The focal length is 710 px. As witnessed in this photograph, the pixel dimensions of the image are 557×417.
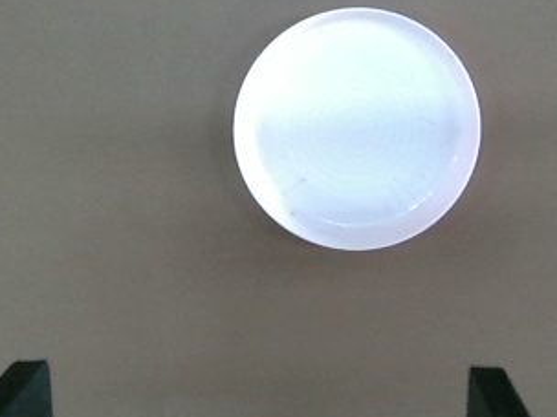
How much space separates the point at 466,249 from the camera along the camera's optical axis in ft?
1.860

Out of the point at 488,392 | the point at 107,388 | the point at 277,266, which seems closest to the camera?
the point at 488,392

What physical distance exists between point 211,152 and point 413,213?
163 millimetres

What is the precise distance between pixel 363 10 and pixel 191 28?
13.1 cm

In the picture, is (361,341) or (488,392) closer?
(488,392)

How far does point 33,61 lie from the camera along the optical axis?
54.2 centimetres

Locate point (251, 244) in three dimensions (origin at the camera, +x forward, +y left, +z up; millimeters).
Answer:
(575, 21, -27)

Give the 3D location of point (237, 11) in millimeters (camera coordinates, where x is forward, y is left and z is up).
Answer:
(522, 31, 148)

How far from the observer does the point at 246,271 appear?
1.910 ft

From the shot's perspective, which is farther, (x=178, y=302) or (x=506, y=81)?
(x=178, y=302)

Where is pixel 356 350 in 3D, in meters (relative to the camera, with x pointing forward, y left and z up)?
(0.596, -0.064, -0.115)

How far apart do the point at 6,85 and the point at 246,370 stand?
11.76 inches

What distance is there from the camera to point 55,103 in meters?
0.551

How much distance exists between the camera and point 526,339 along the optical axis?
0.585 metres

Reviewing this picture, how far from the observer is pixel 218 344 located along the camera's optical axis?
23.68 inches

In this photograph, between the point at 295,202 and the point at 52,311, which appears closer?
the point at 295,202

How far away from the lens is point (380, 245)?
0.551 metres

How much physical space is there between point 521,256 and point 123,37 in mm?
356

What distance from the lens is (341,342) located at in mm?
595

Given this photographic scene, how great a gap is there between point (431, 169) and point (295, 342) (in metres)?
0.182

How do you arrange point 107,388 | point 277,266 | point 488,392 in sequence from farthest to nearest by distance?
point 107,388
point 277,266
point 488,392

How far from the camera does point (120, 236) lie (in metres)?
0.579

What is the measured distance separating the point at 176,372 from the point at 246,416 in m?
0.069
